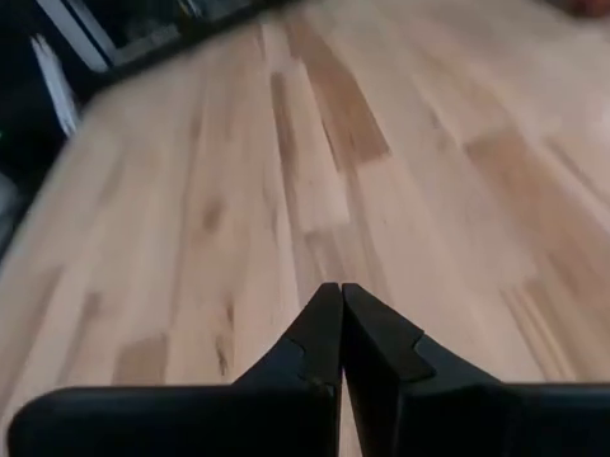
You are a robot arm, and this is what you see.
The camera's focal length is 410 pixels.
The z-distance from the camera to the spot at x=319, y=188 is 319 mm.
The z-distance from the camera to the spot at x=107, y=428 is 36 mm.
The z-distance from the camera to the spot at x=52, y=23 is 656 mm.
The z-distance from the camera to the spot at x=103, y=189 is 461 mm.
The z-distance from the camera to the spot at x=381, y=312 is 85 mm.
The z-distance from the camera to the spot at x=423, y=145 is 307 mm.
